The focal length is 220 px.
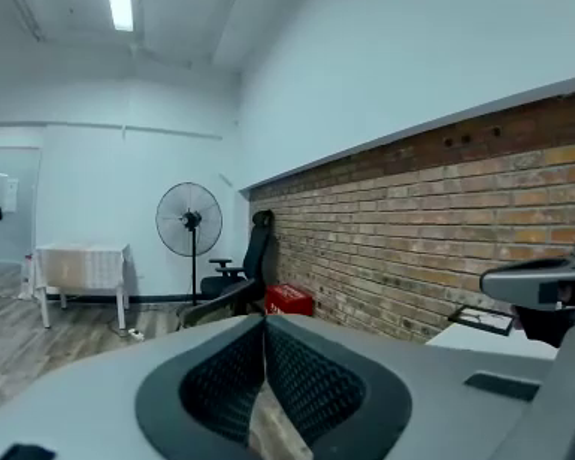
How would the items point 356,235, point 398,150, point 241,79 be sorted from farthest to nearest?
point 241,79, point 356,235, point 398,150

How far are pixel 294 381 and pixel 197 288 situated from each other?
271.7 cm

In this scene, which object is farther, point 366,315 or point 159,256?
point 159,256

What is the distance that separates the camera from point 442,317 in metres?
0.80

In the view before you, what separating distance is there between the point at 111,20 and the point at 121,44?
0.46m

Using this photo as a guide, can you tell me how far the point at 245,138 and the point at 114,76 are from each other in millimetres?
1878

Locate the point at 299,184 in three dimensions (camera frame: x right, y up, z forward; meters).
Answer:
(0.097, 0.355, 1.738)

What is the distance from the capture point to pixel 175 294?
96.79 inches

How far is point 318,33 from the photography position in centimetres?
116.5

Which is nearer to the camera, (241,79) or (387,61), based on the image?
(387,61)

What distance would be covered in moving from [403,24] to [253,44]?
86.47 inches

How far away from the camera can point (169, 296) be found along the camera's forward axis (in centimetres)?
240.6

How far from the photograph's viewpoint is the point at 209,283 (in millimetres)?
1989

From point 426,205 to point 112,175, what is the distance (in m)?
2.84

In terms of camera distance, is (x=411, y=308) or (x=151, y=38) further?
(x=151, y=38)

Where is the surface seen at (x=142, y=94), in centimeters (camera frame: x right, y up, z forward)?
(-174.8, 164.0, 210.8)

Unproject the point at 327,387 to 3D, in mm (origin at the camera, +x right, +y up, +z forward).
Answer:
(14, -53, 69)

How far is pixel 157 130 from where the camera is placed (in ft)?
7.39

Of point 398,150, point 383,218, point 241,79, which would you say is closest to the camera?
point 398,150

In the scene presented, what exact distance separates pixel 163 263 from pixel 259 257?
1.27 meters

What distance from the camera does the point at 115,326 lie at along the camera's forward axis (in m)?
1.69

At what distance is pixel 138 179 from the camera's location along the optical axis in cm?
219.5

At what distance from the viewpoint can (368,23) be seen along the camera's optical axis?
828 millimetres
